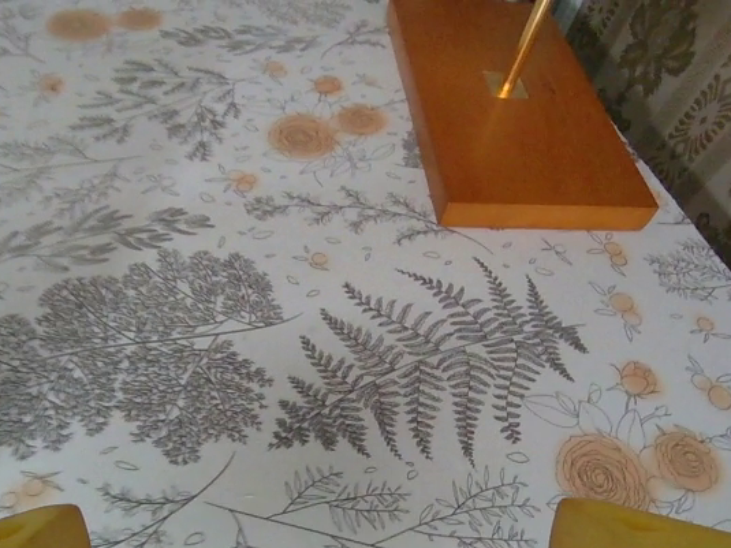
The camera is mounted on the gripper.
how do i move the hand so it points straight at the orange wooden block, left/right and up/down
Report lengths in cm. A rough figure will do. Write numbers in words.
Answer:
Twelve centimetres to the right; five centimetres up
In the wrist camera's image, what's the vertical gap between the brass rod and the gripper's pointing direction? Report lengths in cm. A rough figure will do. Write numbers in words.
Answer:
Nine centimetres up
How deep is the orange wooden block relative to the fingertips, in the gripper's pointing direction? Report lengths in cm. A rough figure will do. Write numbers in words.
Answer:
Twenty-seven centimetres
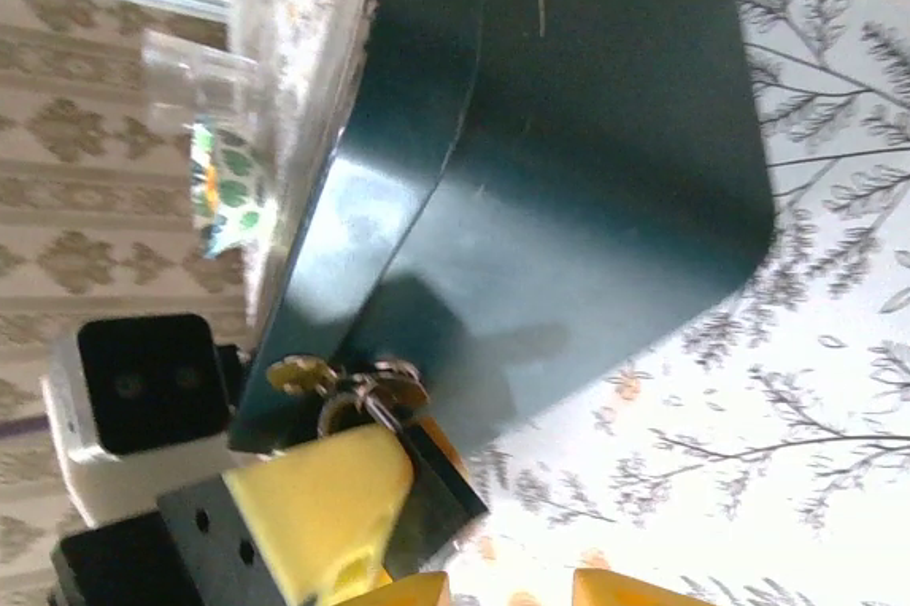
How deep is the padlock @ column 440, row 483 relative to the fingertips, in the gripper's pointing direction? Report lengths in cm. A rough figure will do. Write numbers in words.
Answer:
Four centimetres
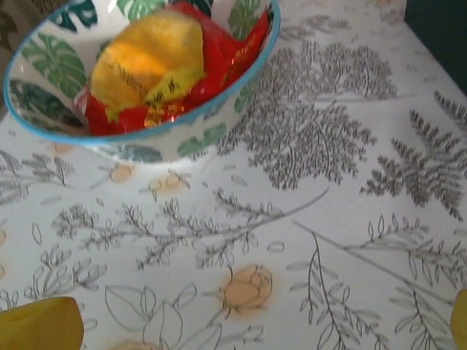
How deep is the small bowl @ column 141, row 61 relative to the fingertips, in the gripper's pointing direction? Report lengths in cm. A rough figure will do. Write numbers in words.
Answer:
Eleven centimetres
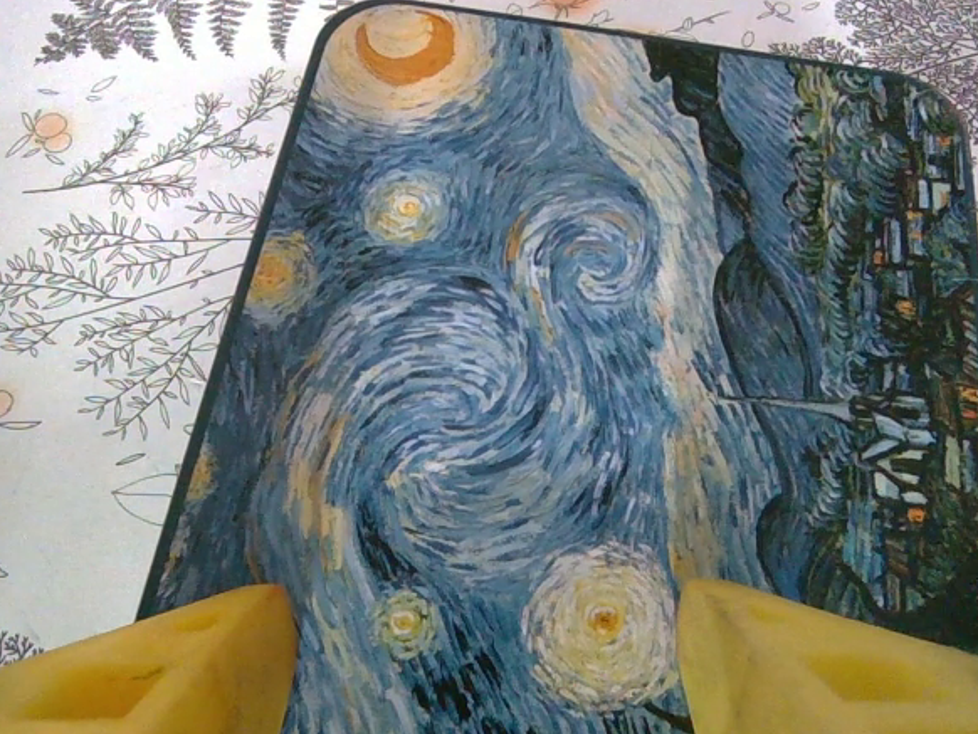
How deep is the blue night-sky tin @ column 567, row 361 relative to the fingertips, in the gripper's pointing direction? Report lengths in cm. A rough figure will do. Write numbers in words.
Answer:
Ten centimetres
